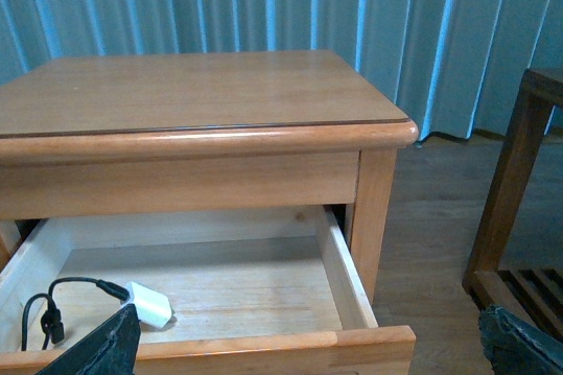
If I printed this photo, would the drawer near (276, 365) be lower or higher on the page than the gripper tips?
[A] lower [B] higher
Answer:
[A] lower
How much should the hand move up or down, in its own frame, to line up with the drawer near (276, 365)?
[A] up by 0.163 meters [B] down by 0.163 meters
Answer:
[B] down by 0.163 meters
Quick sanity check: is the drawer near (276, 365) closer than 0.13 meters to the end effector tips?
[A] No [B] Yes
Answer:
[A] No
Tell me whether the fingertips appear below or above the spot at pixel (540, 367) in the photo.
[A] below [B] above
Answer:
[B] above
